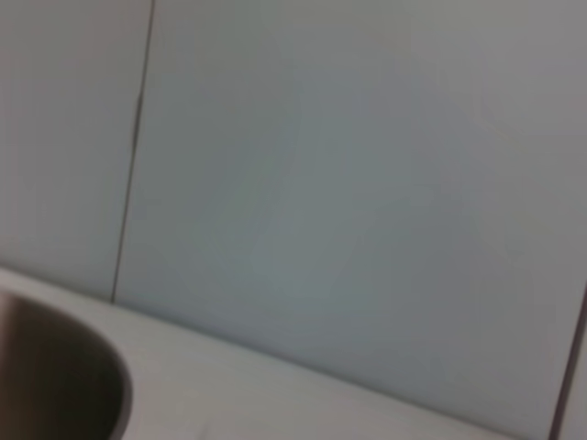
The estimated depth of point x=485, y=282 from the camera is 0.47 m.
The estimated depth of point x=71, y=199 from the camera is 0.58 m.
The estimated depth of point x=431, y=230 from the camera is 0.48 m.
The estimated depth of point x=506, y=82 from the camera is 0.45 m.
The estimated depth of point x=404, y=377 from the camera is 0.50 m.
The estimated depth of point x=409, y=30 from the camera is 0.47 m.
